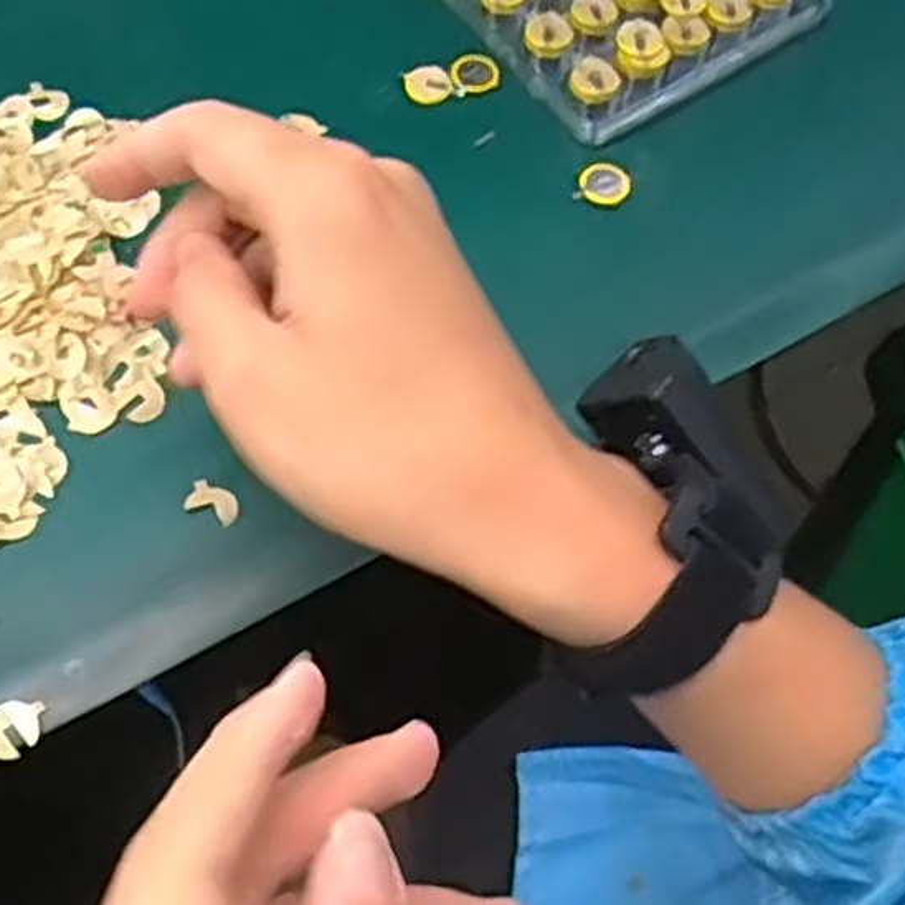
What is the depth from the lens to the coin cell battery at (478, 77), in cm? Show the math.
Opposite edges: (448, 72), (501, 72)
Real span across the line of sight ≈ 2.3 cm
Span in the image = 501 - 448 = 53 px
Focal length ≈ 1070 px
Distance = focal length × real span / span in the image = 1070 × 2.3 / 53 = 46.4 cm
